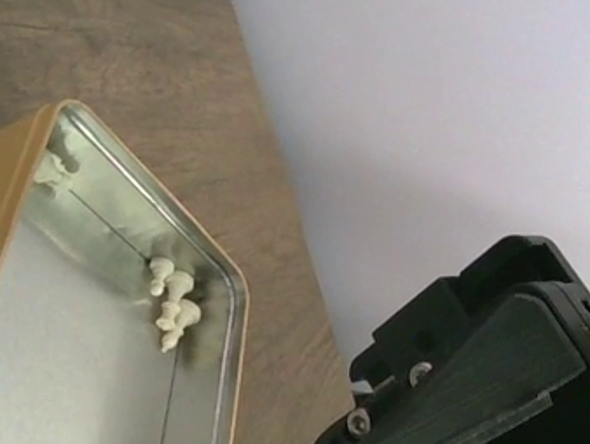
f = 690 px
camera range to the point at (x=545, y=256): 16.1 centimetres
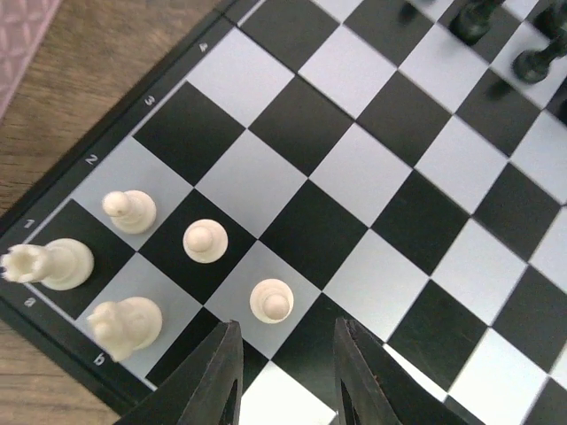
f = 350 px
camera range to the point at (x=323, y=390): 12.8 centimetres
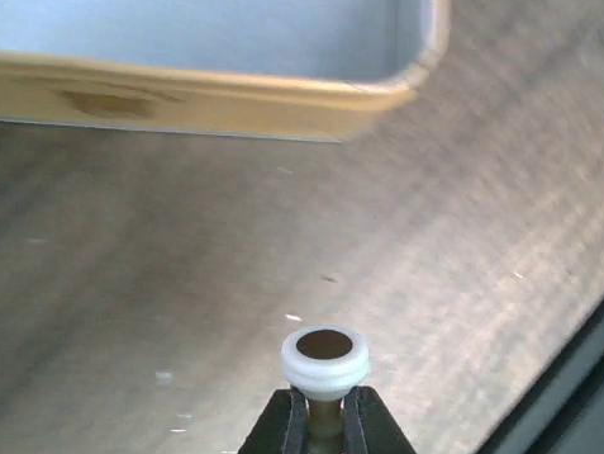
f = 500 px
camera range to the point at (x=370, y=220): 17.9 centimetres
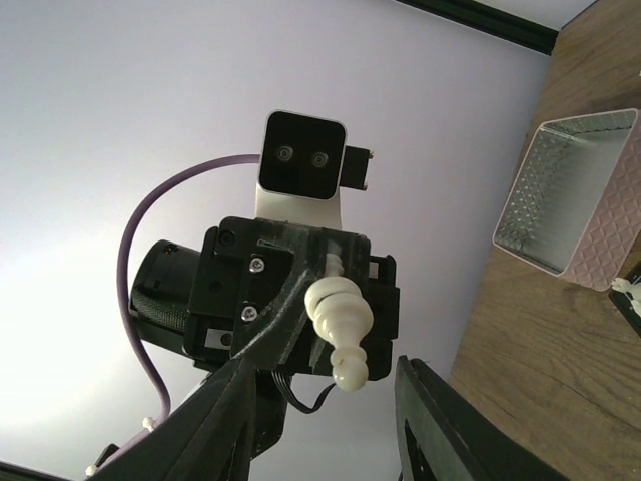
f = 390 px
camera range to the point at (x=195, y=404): 6.9 centimetres
